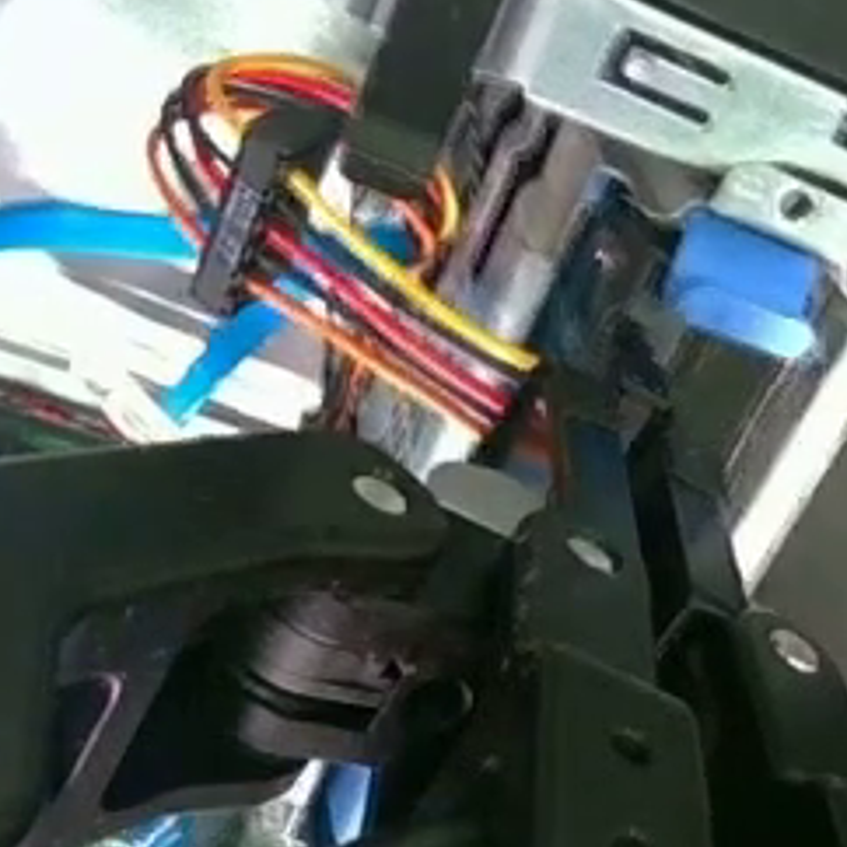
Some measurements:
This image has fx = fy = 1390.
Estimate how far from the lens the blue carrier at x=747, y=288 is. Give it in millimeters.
153 mm

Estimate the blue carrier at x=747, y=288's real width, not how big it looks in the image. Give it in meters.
0.018 m

